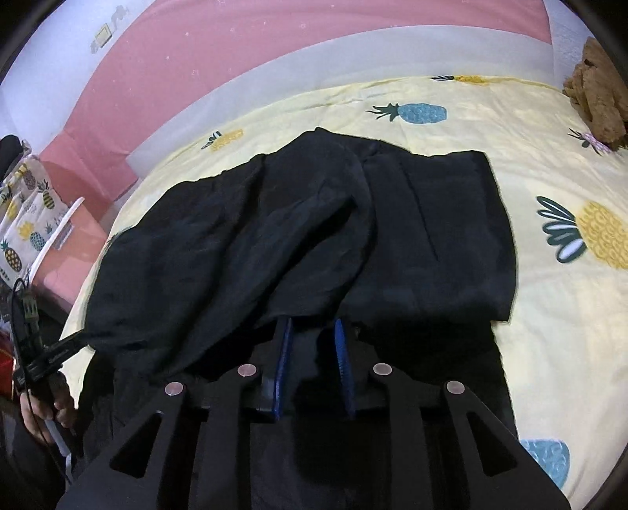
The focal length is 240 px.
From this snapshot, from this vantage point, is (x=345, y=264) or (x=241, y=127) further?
(x=241, y=127)

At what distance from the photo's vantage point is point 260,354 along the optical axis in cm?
8.4

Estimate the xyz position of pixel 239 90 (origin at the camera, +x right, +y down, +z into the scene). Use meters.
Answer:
(-0.221, -0.528, 0.576)

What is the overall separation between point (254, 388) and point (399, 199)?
0.153m

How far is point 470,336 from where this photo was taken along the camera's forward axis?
0.405 ft

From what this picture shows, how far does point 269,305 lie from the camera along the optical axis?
150mm

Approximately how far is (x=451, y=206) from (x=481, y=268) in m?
0.052

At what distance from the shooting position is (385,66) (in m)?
0.474

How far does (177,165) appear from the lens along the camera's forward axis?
0.649m

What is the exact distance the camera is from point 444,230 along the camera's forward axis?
0.146 metres

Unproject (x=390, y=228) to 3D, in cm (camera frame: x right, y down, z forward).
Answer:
(5.3, -2.4, 15.7)

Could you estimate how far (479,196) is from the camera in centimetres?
14.8

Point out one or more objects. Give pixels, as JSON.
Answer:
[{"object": "pineapple-print cloth", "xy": [23, 219]}]

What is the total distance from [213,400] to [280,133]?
561mm

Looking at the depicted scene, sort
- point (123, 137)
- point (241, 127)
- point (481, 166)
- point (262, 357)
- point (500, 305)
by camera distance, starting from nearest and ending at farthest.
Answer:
point (262, 357), point (500, 305), point (481, 166), point (241, 127), point (123, 137)

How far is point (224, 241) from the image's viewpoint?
0.609 ft

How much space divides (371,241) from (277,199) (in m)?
0.090
